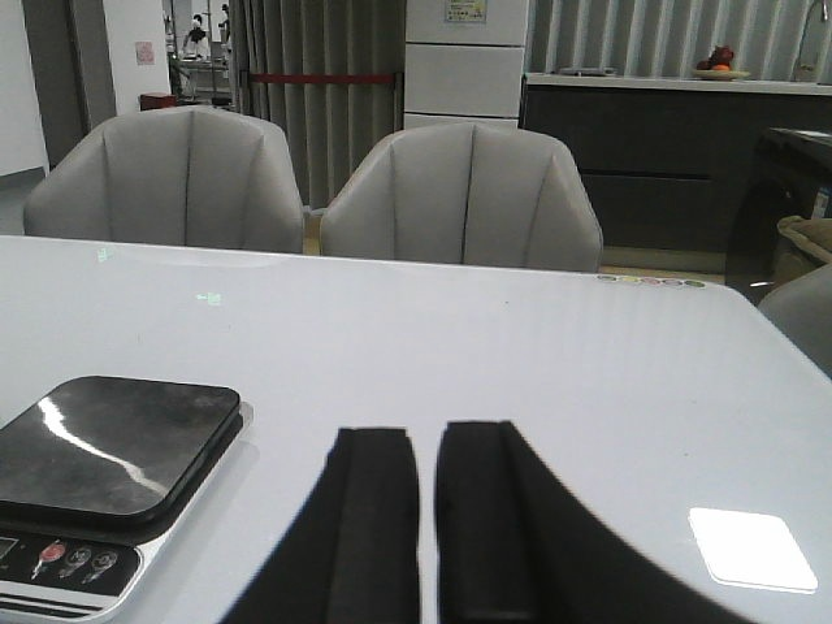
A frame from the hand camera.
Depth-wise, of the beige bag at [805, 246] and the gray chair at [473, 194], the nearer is the gray chair.
